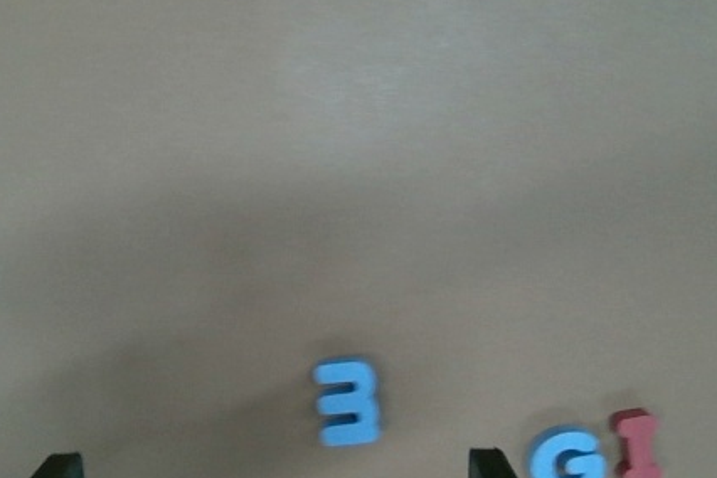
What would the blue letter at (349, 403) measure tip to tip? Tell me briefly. The maximum extent of the blue letter at (349, 403) is roughly 3.9 centimeters.
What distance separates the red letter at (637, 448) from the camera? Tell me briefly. From the viewpoint of this photo, the red letter at (637, 448) is 28.4 centimeters away.
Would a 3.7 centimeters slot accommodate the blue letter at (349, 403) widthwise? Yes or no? Yes
